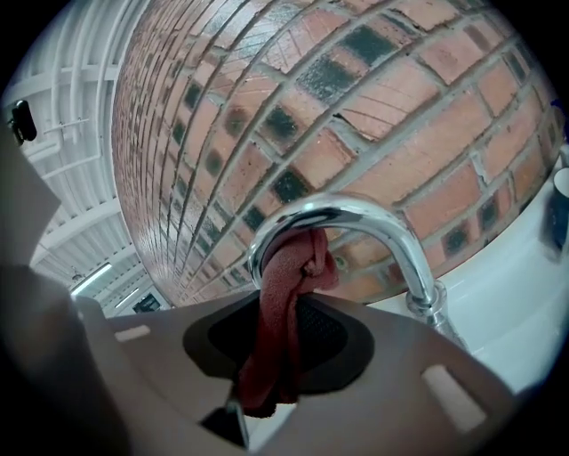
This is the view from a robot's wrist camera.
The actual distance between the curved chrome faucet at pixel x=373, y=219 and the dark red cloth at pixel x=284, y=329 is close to 9.1 cm.
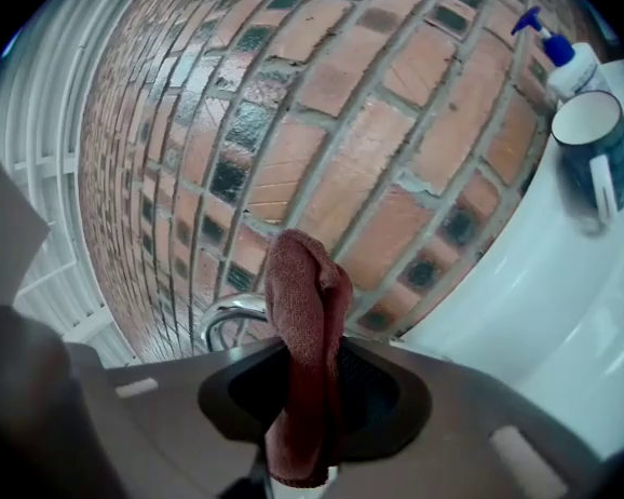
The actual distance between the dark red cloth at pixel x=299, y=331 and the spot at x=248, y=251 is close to 14.3 cm.
